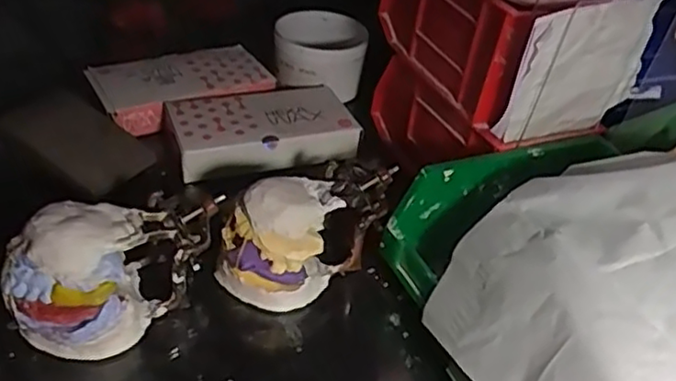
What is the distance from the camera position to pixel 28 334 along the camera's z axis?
374mm

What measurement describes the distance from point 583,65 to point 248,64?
30.9 centimetres

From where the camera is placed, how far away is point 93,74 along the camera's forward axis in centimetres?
58.7

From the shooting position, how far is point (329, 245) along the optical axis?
48.9 centimetres

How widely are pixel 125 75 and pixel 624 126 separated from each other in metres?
0.425

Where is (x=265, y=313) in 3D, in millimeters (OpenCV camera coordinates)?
(-47, 80, 426)

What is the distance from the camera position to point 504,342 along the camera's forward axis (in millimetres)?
337

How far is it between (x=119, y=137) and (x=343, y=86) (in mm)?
216

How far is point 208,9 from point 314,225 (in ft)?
1.549

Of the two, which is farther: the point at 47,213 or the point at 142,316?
the point at 142,316

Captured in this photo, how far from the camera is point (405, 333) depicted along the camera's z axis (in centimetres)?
42.5

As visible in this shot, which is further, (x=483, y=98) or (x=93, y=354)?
(x=483, y=98)

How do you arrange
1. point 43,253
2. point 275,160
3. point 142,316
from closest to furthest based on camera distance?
point 43,253 < point 142,316 < point 275,160

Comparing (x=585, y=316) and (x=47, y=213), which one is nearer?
(x=585, y=316)

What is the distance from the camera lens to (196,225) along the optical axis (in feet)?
1.325

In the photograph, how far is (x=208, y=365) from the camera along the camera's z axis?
435 millimetres

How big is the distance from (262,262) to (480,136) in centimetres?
18.0

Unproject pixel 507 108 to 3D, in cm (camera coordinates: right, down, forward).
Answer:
(10.9, -5.3, 42.5)

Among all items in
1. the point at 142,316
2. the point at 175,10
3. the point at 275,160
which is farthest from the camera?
the point at 175,10

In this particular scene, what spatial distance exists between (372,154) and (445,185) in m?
0.146

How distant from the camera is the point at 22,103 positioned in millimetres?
550

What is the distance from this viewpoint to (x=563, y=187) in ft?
1.223

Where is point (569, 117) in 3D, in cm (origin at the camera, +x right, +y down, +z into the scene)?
(16.2, -5.1, 46.1)
